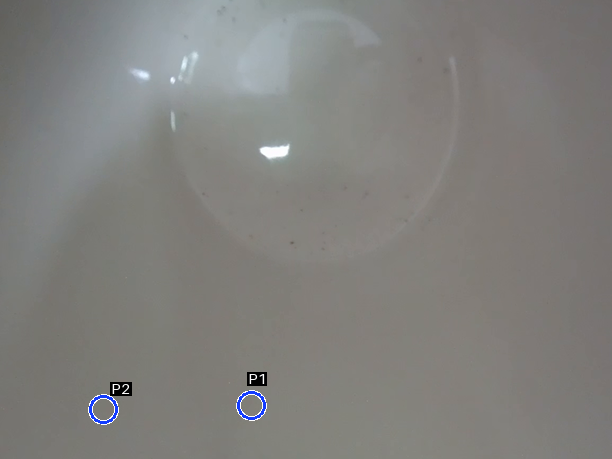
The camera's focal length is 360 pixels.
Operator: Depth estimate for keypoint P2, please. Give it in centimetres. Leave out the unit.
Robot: 9.0
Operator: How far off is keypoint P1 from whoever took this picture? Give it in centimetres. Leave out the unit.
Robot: 9.2
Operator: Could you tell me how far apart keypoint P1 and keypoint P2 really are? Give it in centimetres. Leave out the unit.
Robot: 3.5
